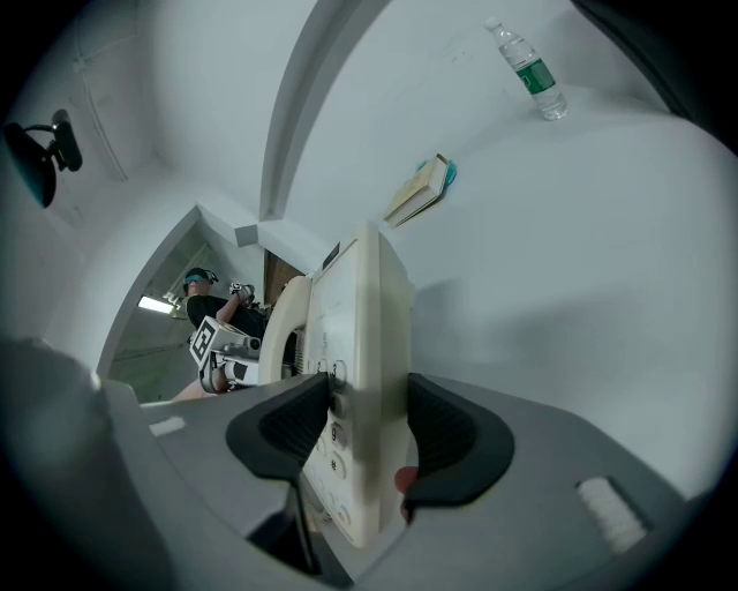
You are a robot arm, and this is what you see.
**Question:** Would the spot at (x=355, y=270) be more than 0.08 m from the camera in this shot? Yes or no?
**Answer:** Yes.

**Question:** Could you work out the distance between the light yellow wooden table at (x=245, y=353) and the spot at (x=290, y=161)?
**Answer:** No light yellow wooden table in view.

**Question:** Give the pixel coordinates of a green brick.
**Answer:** No green brick in this image.

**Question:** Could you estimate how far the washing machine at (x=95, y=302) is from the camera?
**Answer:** Can't see any washing machine.

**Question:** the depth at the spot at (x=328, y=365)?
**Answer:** About 0.102 m.

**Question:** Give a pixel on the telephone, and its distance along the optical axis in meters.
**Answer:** (x=358, y=348), 0.085 m

